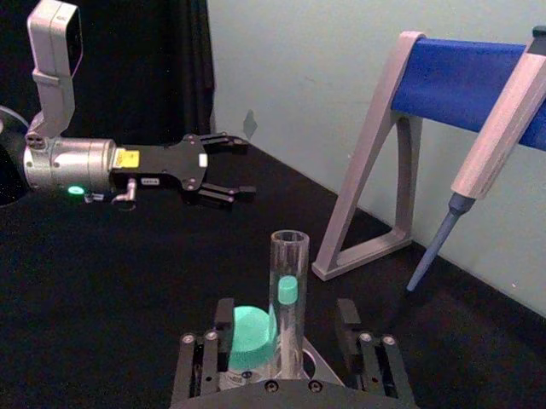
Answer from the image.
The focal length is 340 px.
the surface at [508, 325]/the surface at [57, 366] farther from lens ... The surface at [508, 325].
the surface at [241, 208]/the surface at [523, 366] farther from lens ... The surface at [241, 208].
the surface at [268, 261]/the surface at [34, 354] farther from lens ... The surface at [268, 261].
